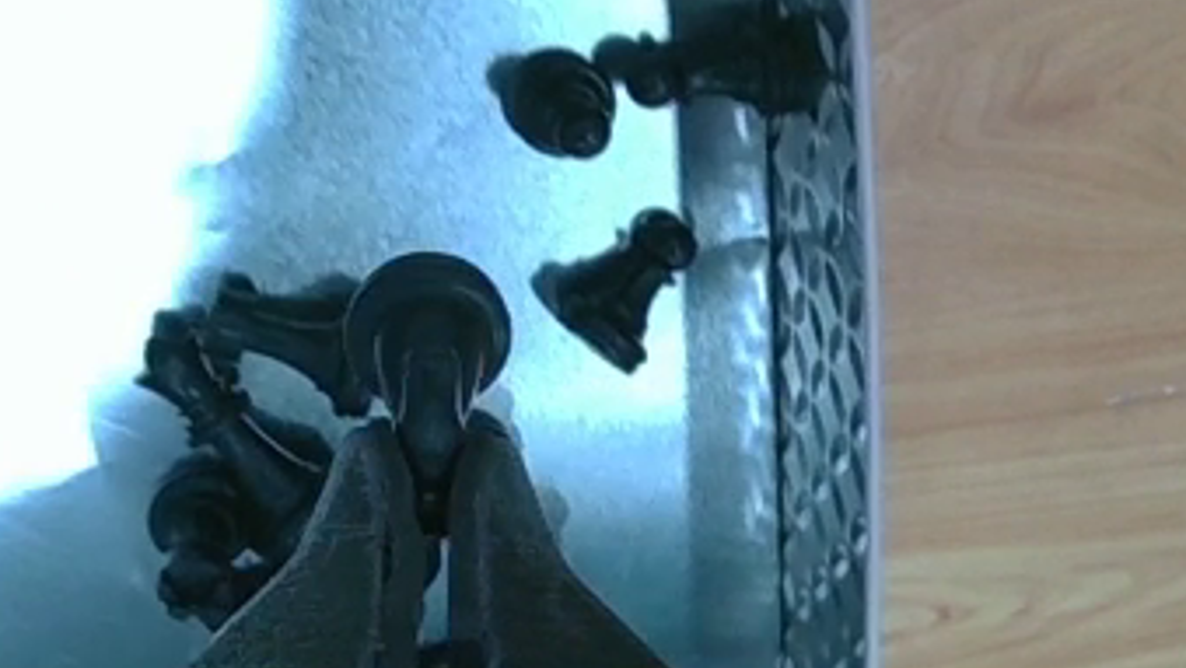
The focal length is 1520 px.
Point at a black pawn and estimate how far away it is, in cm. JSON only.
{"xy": [603, 292], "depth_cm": 24.2}
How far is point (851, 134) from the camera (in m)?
0.20
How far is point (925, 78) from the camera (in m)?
0.24
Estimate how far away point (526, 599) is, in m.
0.10
